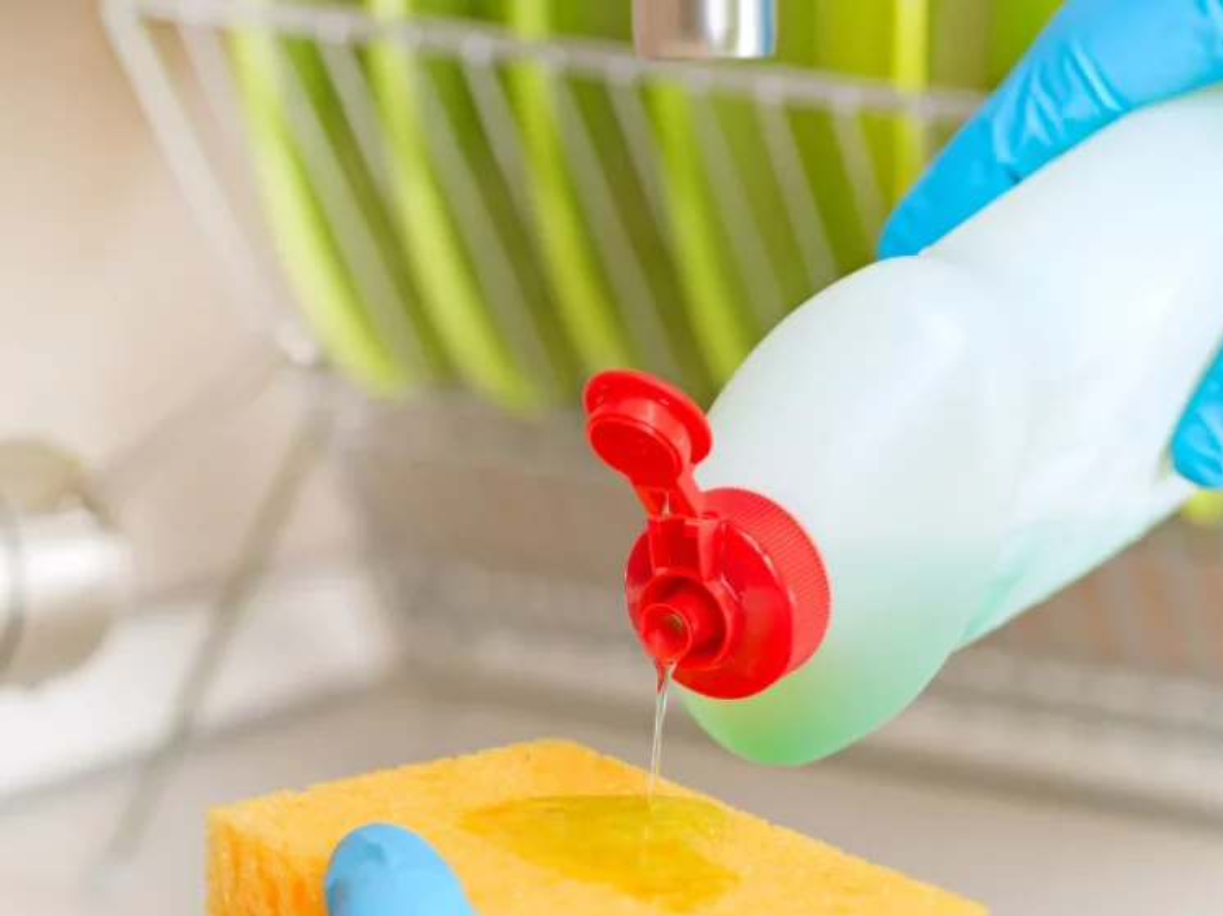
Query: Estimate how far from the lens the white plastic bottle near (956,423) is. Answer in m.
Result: That's 0.491 meters.
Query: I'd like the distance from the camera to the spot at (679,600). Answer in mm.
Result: The camera is 452 millimeters from the spot at (679,600).
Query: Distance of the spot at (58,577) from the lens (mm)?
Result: The depth is 657 millimeters.
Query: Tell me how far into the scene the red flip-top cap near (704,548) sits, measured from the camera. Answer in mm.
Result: Somewhere near 448 millimeters.
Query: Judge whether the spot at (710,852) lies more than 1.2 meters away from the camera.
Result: no
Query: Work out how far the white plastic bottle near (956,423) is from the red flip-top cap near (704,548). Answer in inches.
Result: I get 2.5 inches.
